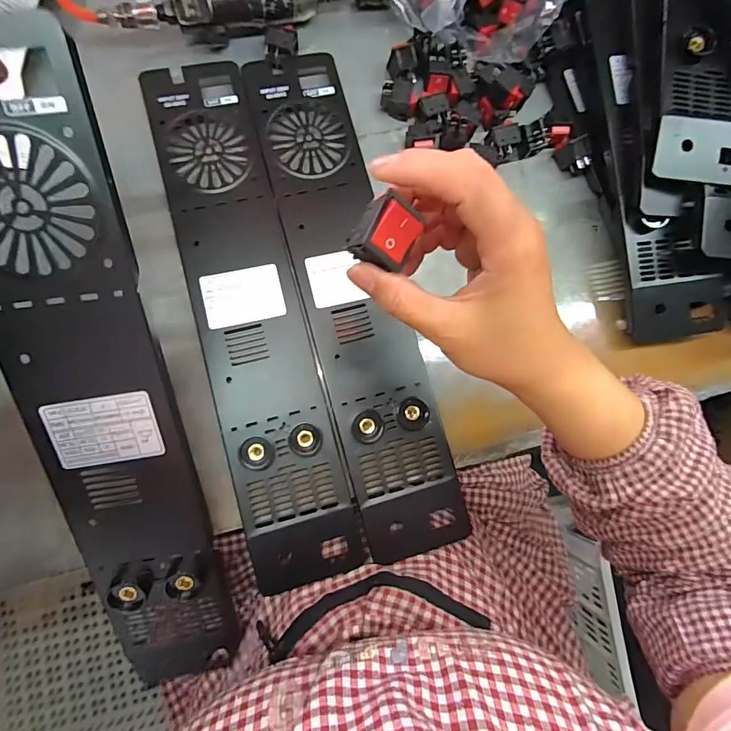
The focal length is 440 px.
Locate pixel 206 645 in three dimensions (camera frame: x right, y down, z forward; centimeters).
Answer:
(-15.8, 27.7, 43.2)

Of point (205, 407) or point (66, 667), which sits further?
point (66, 667)

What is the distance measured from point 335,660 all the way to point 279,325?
26.6 centimetres

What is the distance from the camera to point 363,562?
39.2 centimetres

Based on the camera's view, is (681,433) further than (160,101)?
No

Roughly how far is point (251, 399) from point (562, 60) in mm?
492

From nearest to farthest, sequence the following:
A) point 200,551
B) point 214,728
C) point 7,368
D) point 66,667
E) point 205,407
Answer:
point 214,728, point 7,368, point 200,551, point 205,407, point 66,667

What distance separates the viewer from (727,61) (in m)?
0.407

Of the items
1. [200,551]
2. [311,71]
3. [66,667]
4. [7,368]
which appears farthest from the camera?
[66,667]

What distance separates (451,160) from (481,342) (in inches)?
3.47

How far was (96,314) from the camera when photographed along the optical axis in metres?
0.278

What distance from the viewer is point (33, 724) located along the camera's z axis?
98.3 cm

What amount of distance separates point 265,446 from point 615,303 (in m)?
0.394

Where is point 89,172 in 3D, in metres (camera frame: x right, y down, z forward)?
(-0.159, -0.111, 0.251)

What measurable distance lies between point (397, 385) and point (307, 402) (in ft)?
0.281

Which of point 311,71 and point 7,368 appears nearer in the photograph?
point 7,368

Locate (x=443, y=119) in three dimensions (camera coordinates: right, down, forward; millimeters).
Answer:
(81, -255, 452)

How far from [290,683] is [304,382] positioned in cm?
22.6

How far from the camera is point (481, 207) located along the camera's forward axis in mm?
181

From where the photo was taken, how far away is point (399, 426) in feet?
1.340

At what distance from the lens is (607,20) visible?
1.480 ft

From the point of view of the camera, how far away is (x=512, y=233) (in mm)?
190

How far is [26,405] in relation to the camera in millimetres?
290
